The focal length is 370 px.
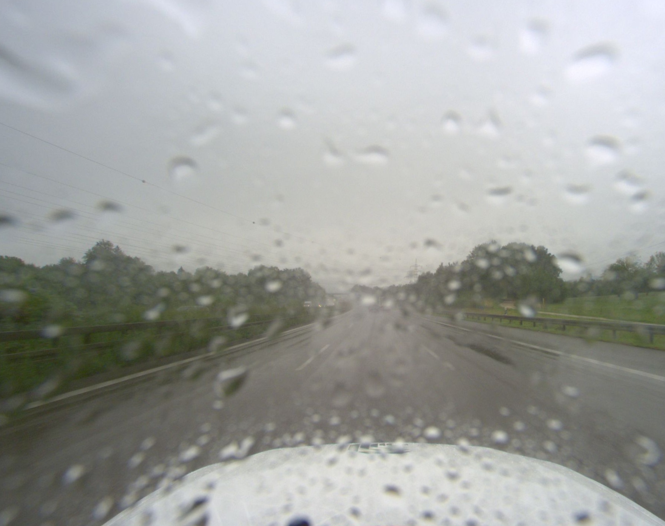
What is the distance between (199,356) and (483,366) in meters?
8.77

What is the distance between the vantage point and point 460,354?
10854 millimetres

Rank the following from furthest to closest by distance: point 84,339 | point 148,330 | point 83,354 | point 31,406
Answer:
point 148,330 > point 84,339 > point 83,354 > point 31,406

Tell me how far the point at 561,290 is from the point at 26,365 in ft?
278

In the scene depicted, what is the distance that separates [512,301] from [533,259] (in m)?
57.0

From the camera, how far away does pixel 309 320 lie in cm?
3529

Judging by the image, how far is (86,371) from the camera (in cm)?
866

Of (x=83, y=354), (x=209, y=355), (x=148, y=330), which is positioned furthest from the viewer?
(x=209, y=355)

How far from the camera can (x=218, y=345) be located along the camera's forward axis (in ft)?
49.2

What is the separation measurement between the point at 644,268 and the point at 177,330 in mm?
79204

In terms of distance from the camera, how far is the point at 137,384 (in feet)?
33.6

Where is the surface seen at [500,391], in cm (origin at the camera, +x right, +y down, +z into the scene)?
(289, 217, 578)

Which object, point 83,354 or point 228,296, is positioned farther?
point 228,296

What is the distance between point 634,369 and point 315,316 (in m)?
34.1

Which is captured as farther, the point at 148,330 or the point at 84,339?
the point at 148,330

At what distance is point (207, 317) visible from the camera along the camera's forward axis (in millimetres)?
15461

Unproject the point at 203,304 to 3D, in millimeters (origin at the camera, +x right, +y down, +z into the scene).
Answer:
(-6907, 2363, 20836)

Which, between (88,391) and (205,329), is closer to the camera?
(88,391)

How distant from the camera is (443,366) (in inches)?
338

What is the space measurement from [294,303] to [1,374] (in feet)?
115

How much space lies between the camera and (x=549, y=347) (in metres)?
11.4

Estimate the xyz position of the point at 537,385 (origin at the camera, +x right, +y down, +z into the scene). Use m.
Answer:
(3.76, 2.21, 6.12)

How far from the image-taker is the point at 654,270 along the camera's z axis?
2389 inches
